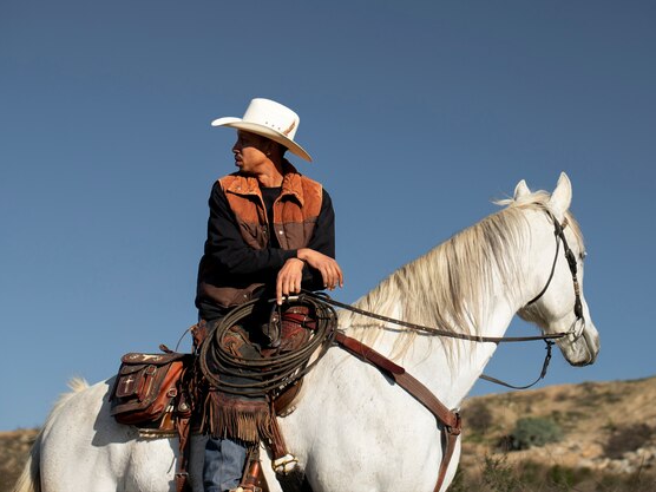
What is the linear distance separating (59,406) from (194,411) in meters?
1.48

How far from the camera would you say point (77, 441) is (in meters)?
6.24

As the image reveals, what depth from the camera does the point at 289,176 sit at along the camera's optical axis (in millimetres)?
6094

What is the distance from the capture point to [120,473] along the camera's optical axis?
6.02 meters

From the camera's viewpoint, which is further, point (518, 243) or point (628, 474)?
point (628, 474)

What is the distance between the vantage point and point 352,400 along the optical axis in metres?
5.30

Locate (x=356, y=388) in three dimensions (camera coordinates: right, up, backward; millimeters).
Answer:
(177, -877, -5347)

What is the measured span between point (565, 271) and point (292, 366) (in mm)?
2067

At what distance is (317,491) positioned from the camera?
17.3ft

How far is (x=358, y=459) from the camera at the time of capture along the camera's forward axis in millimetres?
5136

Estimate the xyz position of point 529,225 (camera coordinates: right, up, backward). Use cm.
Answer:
(137, 14, -594)

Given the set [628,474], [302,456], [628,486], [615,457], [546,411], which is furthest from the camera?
[546,411]

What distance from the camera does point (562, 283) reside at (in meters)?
6.05

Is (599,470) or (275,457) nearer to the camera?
(275,457)

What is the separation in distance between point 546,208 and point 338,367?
1.90 metres

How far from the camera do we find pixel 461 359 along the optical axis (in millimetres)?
5655

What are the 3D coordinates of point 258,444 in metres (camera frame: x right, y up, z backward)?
(-0.43, -1.23, -5.39)

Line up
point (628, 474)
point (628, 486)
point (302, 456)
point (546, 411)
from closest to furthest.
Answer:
point (302, 456) < point (628, 486) < point (628, 474) < point (546, 411)

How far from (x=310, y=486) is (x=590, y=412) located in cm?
4478

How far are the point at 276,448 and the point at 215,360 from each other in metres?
0.68

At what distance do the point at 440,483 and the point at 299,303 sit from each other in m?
1.45

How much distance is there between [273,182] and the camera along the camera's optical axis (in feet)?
20.1

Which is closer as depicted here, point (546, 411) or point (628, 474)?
point (628, 474)
